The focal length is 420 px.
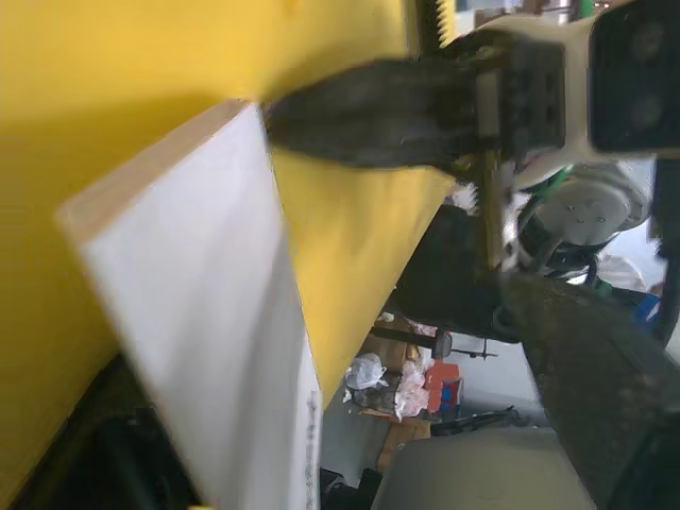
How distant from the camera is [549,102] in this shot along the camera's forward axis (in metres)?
0.128

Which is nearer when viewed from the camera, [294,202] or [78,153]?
[78,153]

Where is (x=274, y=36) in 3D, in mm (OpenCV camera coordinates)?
(-16, -53, 101)

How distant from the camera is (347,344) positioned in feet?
0.582

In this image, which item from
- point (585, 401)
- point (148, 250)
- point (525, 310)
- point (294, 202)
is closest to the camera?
point (148, 250)

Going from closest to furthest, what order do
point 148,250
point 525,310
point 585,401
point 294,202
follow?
point 148,250
point 585,401
point 525,310
point 294,202

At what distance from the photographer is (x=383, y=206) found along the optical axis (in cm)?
19.7

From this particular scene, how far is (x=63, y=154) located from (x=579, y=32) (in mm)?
139

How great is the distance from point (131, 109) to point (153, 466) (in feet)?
0.186

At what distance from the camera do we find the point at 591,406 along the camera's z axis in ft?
0.230

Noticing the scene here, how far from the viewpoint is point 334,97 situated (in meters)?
0.107

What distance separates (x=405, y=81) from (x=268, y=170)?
2.14 inches

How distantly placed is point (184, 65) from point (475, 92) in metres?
0.088

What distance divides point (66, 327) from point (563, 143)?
142 mm

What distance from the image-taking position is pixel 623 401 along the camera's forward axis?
63 mm

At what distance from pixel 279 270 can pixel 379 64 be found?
0.218ft

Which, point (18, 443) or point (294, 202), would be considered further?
point (294, 202)

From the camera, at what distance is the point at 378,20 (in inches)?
6.55

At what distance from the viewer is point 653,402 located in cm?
5.8

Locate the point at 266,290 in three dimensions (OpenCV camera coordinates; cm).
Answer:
(-1.4, 0.7, 7.9)

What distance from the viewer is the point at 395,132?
116 mm

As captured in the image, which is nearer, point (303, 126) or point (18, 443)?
point (18, 443)

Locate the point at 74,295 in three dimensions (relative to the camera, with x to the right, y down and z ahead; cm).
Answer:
(-4.1, 0.6, 6.4)
